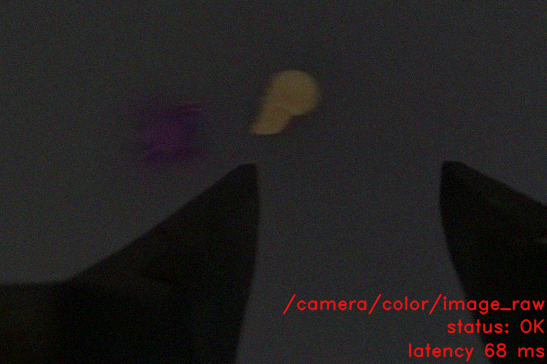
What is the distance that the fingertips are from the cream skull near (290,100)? My estimate: 2.2 inches.
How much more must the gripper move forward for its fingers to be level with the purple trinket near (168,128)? Roughly 2.0 inches.
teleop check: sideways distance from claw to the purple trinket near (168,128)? Just about 2.2 inches left.
